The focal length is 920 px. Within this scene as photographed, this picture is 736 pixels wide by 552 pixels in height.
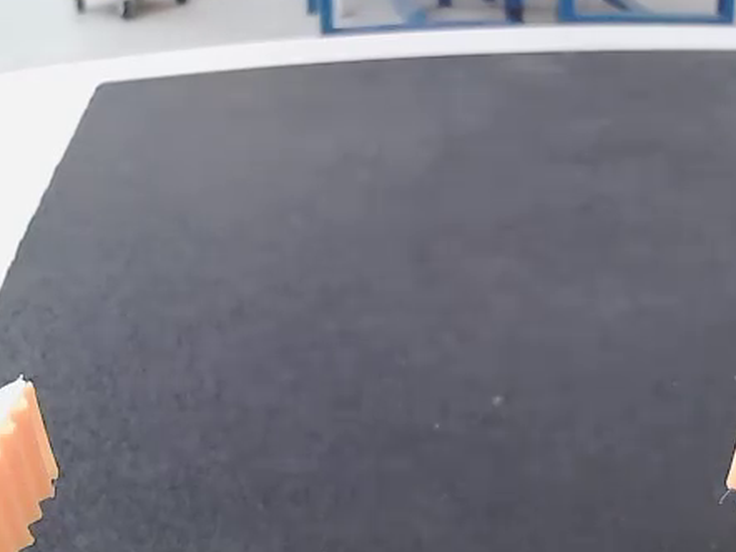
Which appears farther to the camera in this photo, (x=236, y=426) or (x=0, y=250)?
(x=0, y=250)

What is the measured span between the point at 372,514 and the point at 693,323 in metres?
0.231

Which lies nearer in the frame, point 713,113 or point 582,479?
point 582,479

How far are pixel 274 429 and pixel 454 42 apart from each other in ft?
2.311

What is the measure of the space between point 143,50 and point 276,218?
11.489ft

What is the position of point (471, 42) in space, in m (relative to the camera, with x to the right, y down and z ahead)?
(0.118, -0.269, 1.029)

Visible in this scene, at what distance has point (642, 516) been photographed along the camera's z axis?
36.8cm

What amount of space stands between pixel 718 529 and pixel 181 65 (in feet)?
2.657

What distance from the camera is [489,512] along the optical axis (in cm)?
37.8

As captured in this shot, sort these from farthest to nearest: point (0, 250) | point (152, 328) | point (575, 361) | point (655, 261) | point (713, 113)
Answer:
1. point (713, 113)
2. point (0, 250)
3. point (655, 261)
4. point (152, 328)
5. point (575, 361)

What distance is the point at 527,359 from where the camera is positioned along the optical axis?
0.475 m

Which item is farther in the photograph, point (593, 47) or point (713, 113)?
point (593, 47)

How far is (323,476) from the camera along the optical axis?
15.85 inches

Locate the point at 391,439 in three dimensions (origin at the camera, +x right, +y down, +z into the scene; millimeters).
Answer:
(11, 76, 423)

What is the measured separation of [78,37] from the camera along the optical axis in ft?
13.737

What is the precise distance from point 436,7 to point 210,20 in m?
1.101

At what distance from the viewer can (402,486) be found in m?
0.395

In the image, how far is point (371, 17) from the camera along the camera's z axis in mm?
3899

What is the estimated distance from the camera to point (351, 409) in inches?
17.52

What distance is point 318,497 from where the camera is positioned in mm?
389

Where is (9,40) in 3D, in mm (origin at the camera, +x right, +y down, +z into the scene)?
(-1880, -1209, 4292)

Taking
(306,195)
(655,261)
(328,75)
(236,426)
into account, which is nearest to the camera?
(236,426)

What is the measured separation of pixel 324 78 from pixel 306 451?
57.0cm
